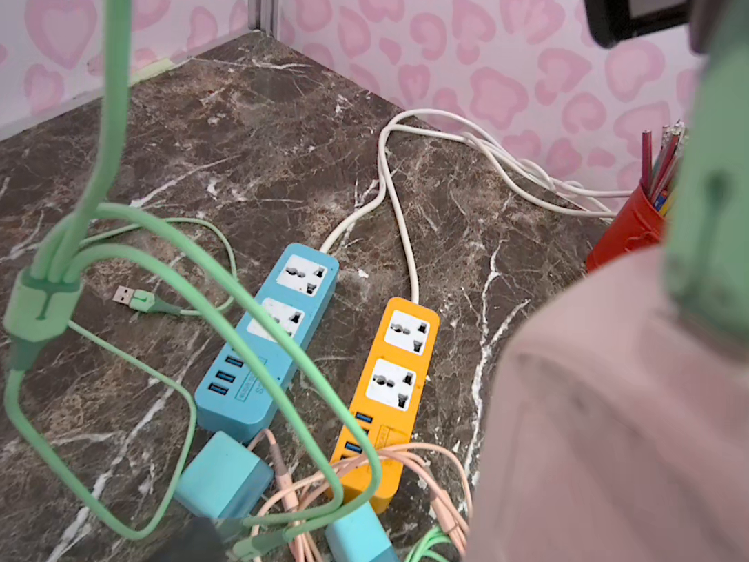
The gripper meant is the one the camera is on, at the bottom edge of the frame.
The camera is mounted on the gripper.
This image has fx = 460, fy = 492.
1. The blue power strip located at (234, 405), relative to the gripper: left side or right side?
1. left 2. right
1
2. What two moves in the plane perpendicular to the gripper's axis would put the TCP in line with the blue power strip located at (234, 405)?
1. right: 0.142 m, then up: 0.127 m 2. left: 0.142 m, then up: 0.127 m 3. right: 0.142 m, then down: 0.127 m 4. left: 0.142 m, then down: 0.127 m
4
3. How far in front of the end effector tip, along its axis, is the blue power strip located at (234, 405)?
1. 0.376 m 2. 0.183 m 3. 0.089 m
2
